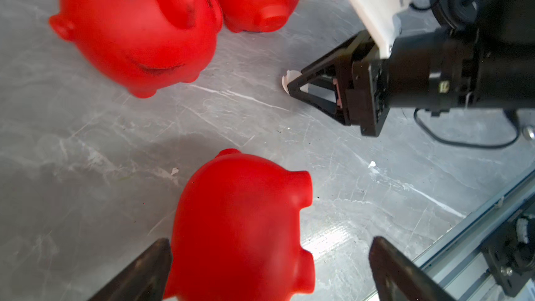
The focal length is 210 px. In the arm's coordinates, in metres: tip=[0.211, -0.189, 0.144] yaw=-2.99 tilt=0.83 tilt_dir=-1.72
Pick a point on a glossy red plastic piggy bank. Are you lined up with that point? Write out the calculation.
Glossy red plastic piggy bank: at (242, 263)
Spot straight below the gripper: (255, 237)
Gap right in the image ~ -0.007 m
Gap up in the image ~ -0.012 m
Image right, in the arm's axes = (cos(yaw), sin(yaw)) = (cos(-2.99), sin(-2.99)) = (-0.989, -0.151)
Image up, in the arm's axes = (-sin(yaw), cos(yaw)) = (0.151, -0.989)
Move = gap right * image right + gap up * image up = -0.007 * (-0.989, -0.151) + (-0.012) * (0.151, -0.989) = (0.005, 0.013) m
New position = tip + move = (0.211, -0.189) + (0.005, 0.013) = (0.216, -0.176) m
Distance to move = sqrt(0.005**2 + 0.013**2) = 0.014 m
Lined up (within 0.02 m)? 0.014 < 0.02, so yes
